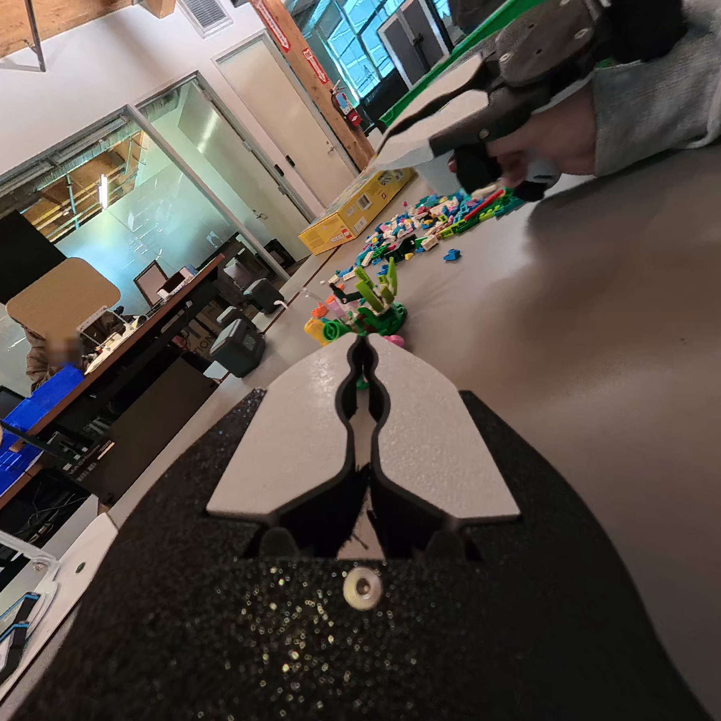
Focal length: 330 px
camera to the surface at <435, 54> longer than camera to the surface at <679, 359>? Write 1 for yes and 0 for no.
1
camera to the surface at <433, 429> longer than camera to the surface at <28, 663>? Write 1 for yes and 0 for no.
0
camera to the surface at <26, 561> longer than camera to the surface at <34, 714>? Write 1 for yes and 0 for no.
1
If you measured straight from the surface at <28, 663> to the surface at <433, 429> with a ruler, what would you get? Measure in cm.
45.5cm
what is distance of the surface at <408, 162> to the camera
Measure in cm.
24.7cm
